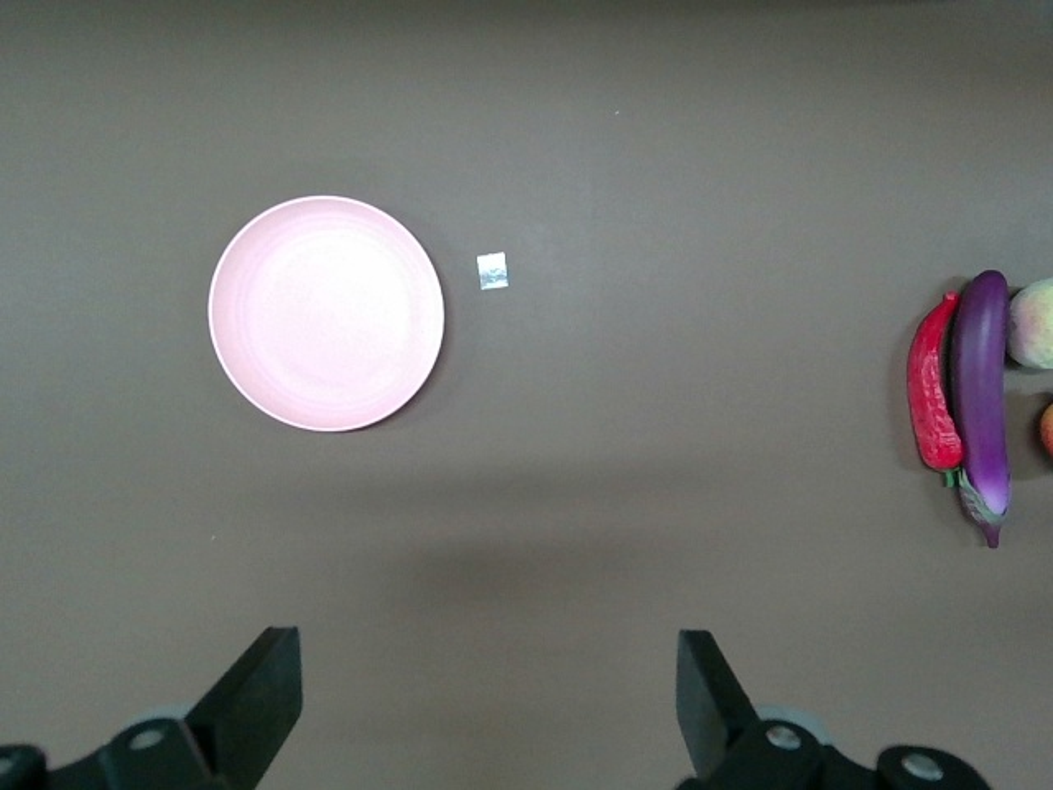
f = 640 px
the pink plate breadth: 19.7 cm
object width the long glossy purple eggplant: 4.1 cm
